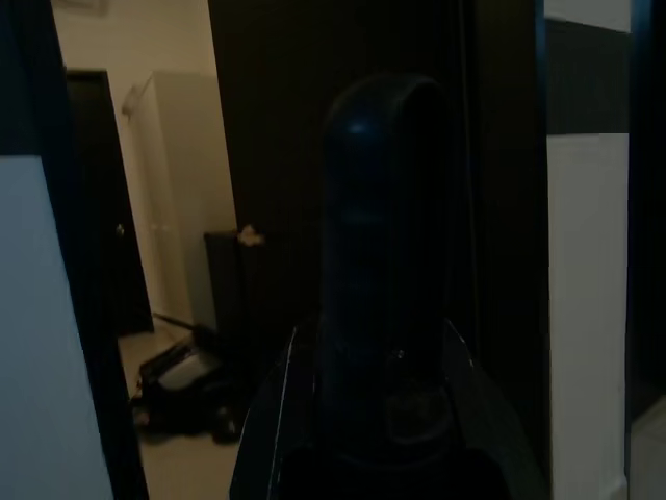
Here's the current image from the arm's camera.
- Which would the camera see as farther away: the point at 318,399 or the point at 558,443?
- the point at 558,443
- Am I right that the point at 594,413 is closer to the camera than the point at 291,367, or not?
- no
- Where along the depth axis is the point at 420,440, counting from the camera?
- 65 mm
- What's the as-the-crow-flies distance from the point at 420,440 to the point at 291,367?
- 25 mm
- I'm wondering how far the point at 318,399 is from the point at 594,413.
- 983 mm
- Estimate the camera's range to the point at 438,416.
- 67 mm
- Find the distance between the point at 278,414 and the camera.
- 70 mm
